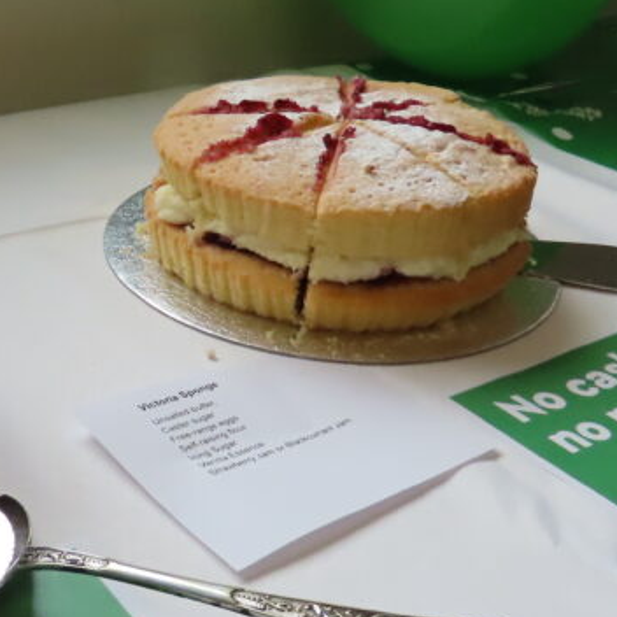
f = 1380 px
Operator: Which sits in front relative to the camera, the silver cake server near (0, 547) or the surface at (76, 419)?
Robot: The silver cake server near (0, 547)
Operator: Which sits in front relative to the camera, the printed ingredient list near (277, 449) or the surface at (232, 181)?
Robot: The printed ingredient list near (277, 449)
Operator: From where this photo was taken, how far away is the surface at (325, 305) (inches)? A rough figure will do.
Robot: 24in
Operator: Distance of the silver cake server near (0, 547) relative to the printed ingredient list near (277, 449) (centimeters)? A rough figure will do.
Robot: 12cm
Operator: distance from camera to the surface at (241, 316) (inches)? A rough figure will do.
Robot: 25in
